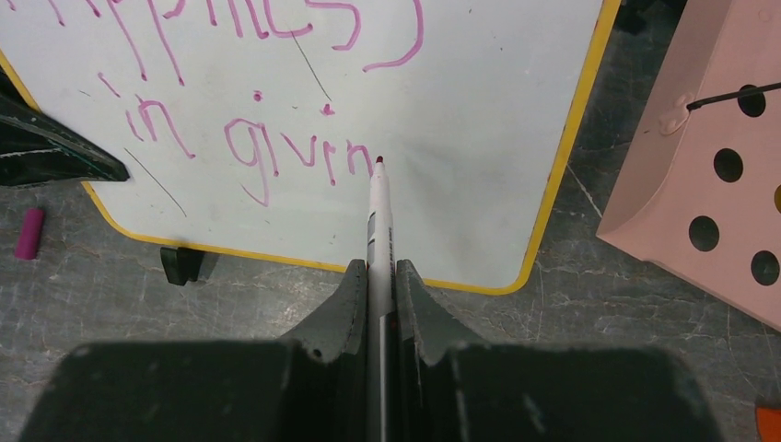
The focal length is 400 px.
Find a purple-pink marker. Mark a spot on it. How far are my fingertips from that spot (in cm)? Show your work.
Where the fingertips would meet: pixel (385, 268), depth ≈ 14.9 cm
Purple-pink marker: pixel (25, 252), depth ≈ 31.7 cm
Ahead = object depth - fingertip depth = 31.7 - 14.9 = 16.8 cm
Right of the fingertips ≈ -29.1 cm
Down from the fingertips ≈ 0.7 cm
Total distance = √(ahead² + right² + down²) = √(16.8² + (-29.1)² + 0.7²) = 33.6 cm
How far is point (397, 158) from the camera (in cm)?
21.3
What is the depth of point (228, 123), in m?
0.22
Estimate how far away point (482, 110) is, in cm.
18.8
